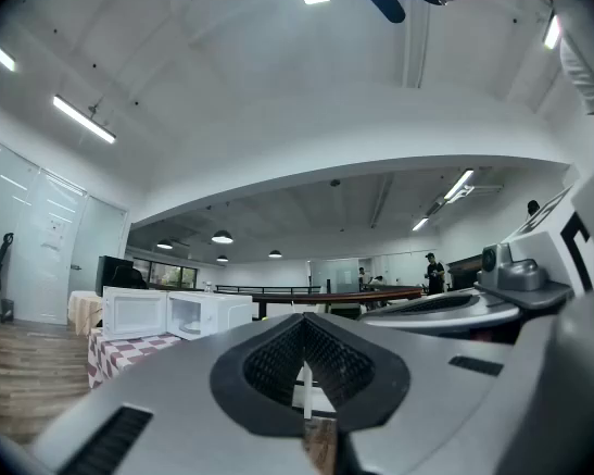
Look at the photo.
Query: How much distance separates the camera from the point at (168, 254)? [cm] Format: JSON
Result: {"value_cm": 502.8}
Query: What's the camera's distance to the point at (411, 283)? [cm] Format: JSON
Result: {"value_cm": 460.8}
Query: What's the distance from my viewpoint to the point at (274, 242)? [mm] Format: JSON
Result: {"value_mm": 6215}
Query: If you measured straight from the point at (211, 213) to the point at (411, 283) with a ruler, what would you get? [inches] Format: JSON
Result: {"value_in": 259.7}
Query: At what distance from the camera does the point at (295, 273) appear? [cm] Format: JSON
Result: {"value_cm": 589.3}
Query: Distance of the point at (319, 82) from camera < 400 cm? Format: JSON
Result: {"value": true}
